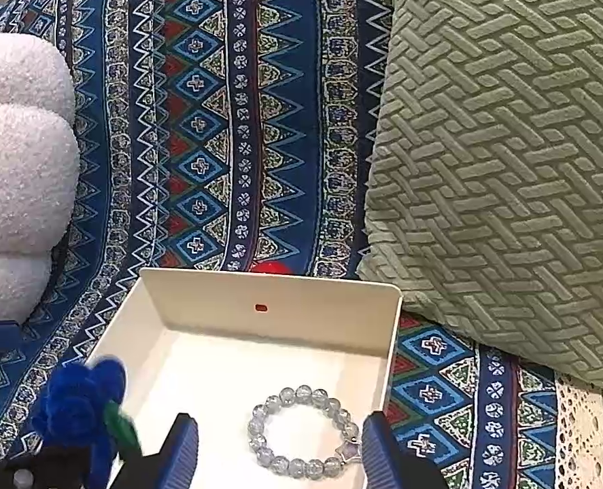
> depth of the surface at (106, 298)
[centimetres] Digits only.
33.2
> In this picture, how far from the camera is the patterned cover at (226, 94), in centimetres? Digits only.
32.0
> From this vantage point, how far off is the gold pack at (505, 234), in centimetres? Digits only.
not found
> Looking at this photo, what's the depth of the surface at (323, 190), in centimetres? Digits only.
32.4
